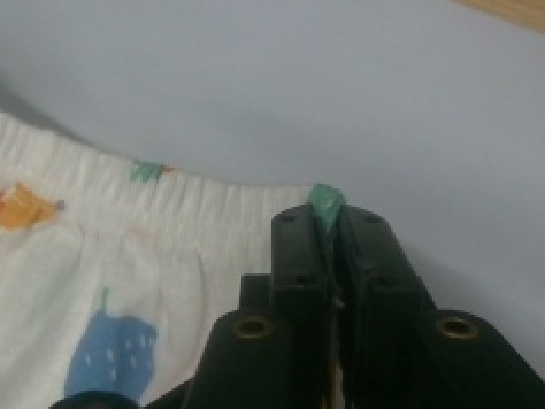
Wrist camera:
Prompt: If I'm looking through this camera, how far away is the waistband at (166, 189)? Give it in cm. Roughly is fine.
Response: 12

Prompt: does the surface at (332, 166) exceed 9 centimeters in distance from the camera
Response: Yes.

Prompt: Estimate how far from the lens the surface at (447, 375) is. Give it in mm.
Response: 60

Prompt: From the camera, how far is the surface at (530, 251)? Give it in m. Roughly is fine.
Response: 0.15

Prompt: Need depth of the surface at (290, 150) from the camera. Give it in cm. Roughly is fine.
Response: 17

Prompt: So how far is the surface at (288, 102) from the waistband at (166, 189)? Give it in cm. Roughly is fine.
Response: 7

